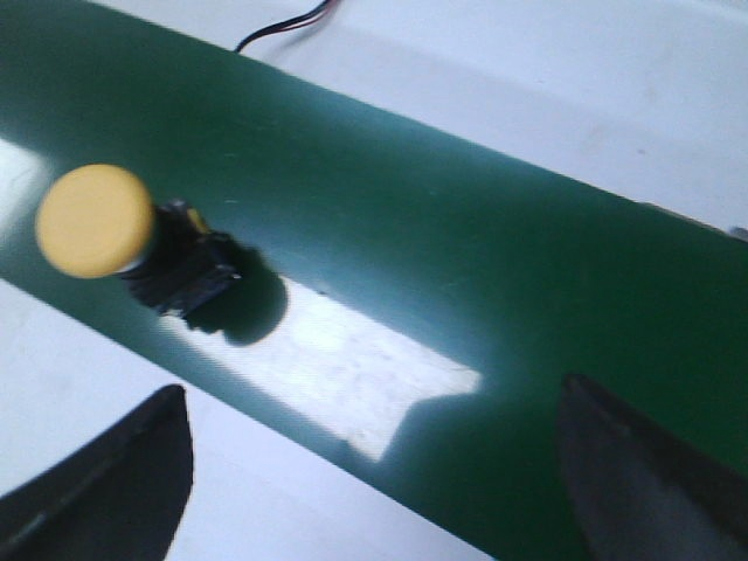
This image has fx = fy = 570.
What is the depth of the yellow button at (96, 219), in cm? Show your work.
Real span ≈ 3.9 cm
Opposite edges: (40, 248), (147, 194)
Span in the image = √((147 - 40)² + (248 - 194)²) = 120 px
Depth = focal length · real span / span in the image = 570 · 3.9 / 120 = 18.5 cm
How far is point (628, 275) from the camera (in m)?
0.225
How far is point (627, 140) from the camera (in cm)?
31.1
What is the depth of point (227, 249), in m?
0.239
